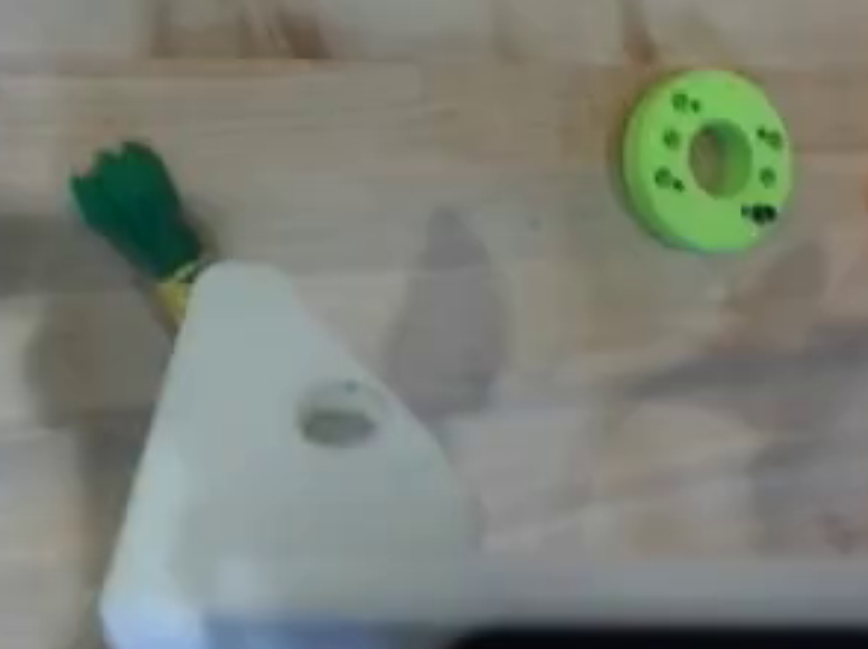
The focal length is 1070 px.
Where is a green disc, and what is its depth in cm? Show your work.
Position in the image: (707, 163)
Opposite edges: (707, 72), (707, 252)
Apparent size = 252 - 72 = 180 px
True size ≈ 8.8 cm
Distance = focal length × true size / apparent size = 1070 × 8.8 / 180 = 52.3 cm
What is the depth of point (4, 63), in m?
0.41
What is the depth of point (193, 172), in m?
0.44
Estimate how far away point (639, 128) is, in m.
0.52
